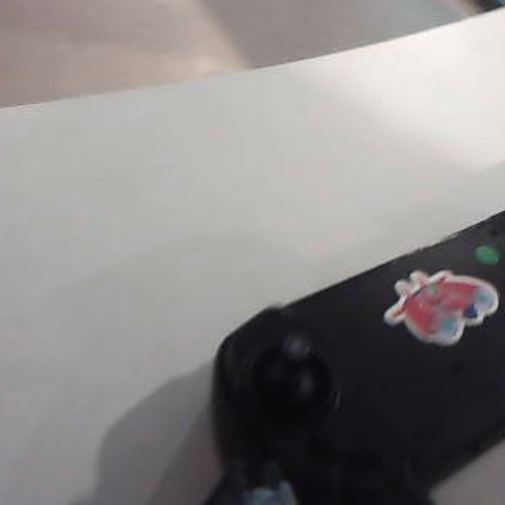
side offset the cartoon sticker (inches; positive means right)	2.2
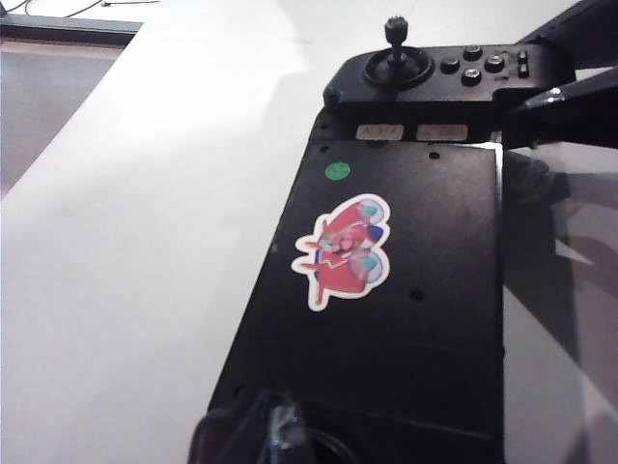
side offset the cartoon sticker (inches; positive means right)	0.7
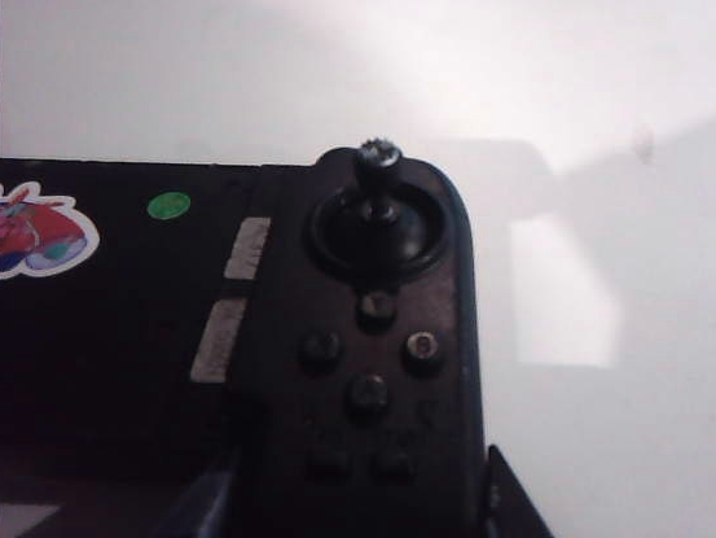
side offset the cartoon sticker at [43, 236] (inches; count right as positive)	-3.2
